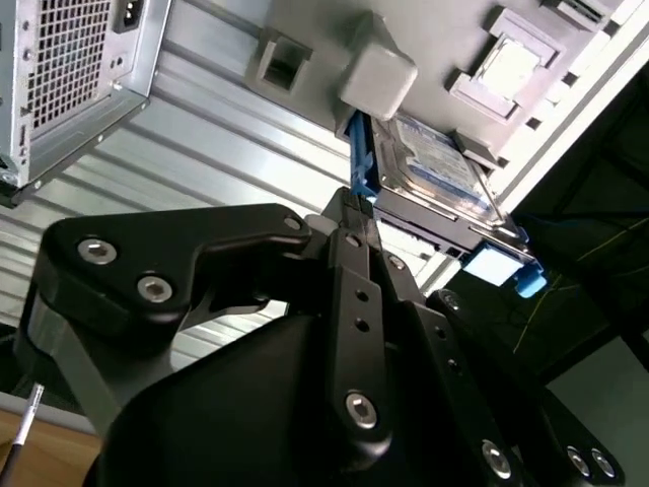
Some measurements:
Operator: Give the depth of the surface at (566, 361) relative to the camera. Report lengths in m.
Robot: 1.664m
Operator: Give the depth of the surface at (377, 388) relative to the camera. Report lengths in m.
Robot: 0.071m
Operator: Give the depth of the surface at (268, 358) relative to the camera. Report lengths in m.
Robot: 0.075m
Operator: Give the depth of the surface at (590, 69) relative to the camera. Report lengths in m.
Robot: 0.307m
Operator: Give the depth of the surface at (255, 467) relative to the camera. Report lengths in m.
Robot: 0.057m
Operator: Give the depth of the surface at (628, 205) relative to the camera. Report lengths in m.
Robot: 1.266m
